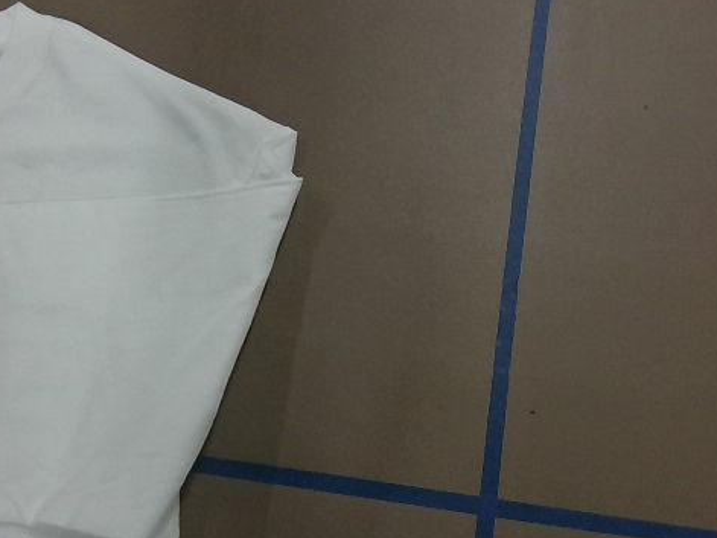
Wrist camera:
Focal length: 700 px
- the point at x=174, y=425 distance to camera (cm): 38.7
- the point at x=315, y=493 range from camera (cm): 40.2
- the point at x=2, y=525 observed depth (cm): 39.6
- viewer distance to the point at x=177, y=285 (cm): 42.8
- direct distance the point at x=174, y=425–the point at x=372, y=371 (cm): 11.6
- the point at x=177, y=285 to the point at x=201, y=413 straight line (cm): 8.4
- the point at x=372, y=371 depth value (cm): 42.0
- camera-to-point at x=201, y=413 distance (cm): 38.5
